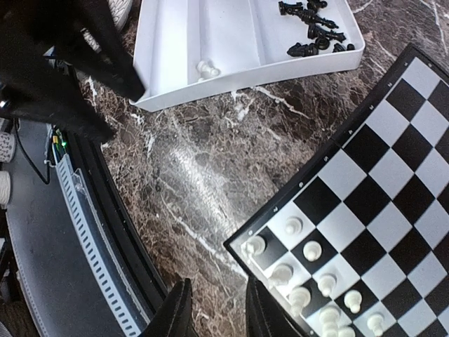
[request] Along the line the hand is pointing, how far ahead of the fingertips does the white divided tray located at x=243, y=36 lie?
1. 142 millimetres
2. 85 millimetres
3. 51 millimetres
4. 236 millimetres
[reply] 4. 236 millimetres
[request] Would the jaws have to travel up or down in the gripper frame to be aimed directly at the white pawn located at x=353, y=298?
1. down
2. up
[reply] 1. down
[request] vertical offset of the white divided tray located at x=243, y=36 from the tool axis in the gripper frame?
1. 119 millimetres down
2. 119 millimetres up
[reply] 2. 119 millimetres up
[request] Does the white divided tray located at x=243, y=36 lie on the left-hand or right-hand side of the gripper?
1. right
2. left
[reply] 1. right
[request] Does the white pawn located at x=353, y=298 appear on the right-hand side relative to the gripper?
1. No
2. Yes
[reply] 2. Yes
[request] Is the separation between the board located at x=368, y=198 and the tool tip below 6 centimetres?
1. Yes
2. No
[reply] 2. No
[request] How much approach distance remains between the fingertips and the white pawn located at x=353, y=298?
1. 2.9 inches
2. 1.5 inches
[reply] 2. 1.5 inches
